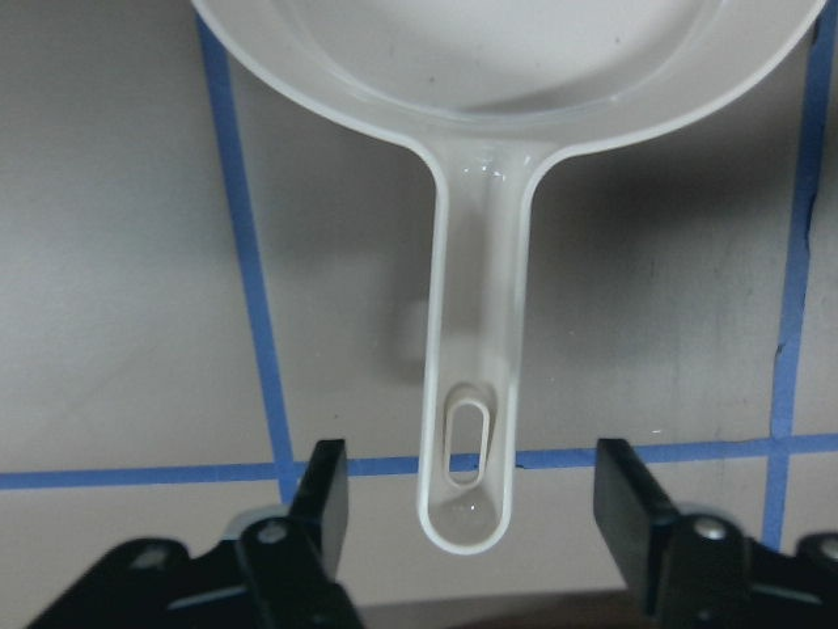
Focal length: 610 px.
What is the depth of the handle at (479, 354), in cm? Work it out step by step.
True span ≈ 13.2 cm
Edges: (475, 552), (484, 145)
Apparent span = √((484 − 475)² + (552 − 145)²) = 407 px
Distance from the camera = focal length × true span ÷ apparent span = 610 × 13.2 ÷ 407 = 19.8 cm
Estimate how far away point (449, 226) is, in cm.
20.3
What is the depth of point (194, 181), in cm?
26.2
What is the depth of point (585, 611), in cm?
32.1
